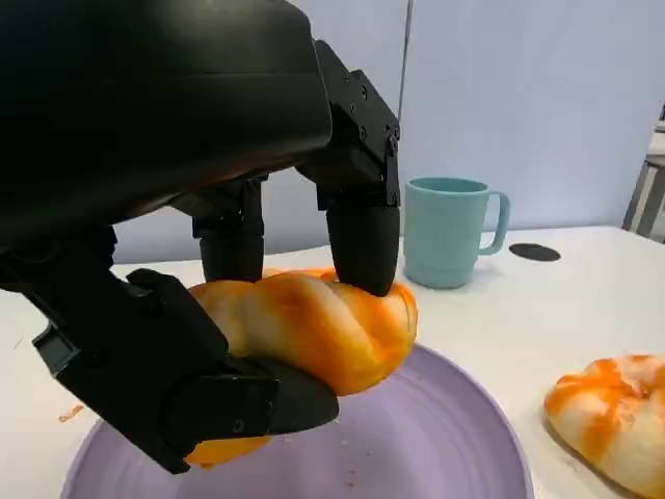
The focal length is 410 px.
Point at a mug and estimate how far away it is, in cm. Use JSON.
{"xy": [447, 208], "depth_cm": 36.1}
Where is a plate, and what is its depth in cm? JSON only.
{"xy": [426, 436], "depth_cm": 22.0}
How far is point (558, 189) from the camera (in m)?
0.569
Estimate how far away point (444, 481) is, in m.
0.194
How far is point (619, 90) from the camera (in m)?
0.526
